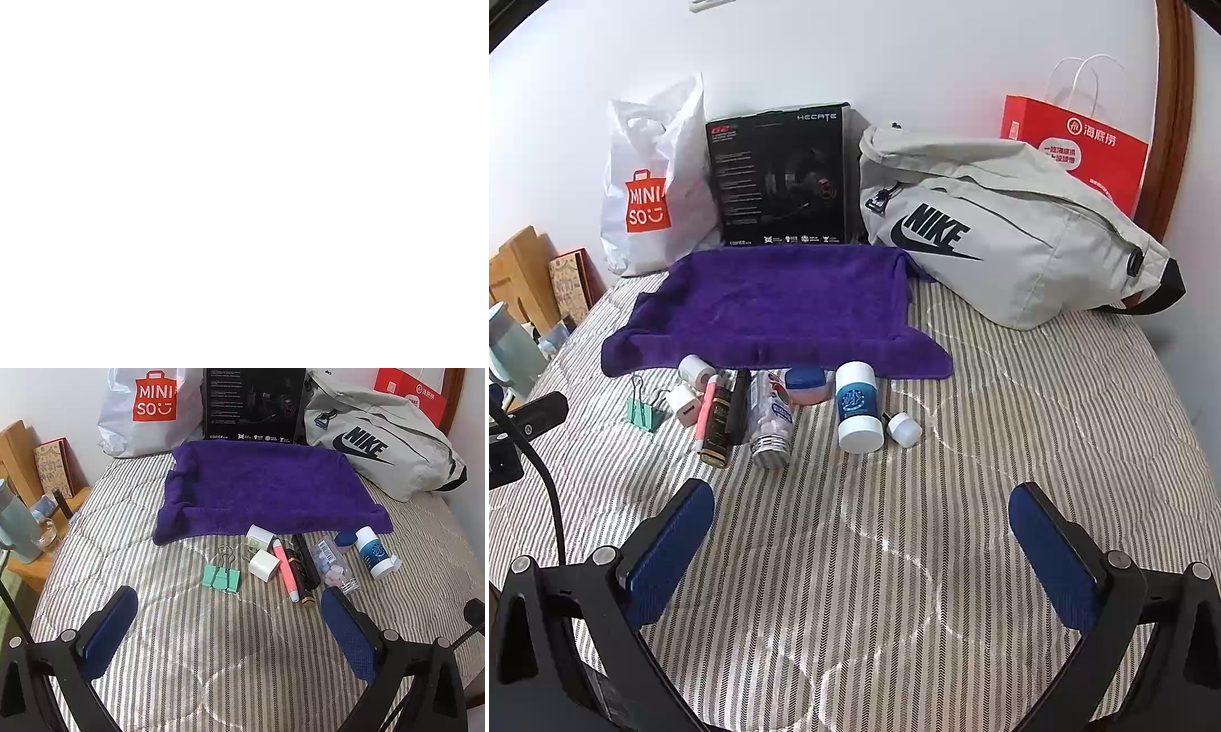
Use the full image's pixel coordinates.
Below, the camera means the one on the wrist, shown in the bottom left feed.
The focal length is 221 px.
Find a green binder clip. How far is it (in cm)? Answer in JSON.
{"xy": [221, 576], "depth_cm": 25.1}
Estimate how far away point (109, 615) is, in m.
0.08
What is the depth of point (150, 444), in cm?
41.7
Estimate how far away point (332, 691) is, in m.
0.16
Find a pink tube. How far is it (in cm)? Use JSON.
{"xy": [285, 570], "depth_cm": 25.5}
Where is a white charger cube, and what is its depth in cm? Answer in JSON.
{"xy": [263, 564], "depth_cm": 25.0}
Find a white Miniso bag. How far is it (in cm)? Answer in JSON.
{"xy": [150, 387], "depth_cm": 32.7}
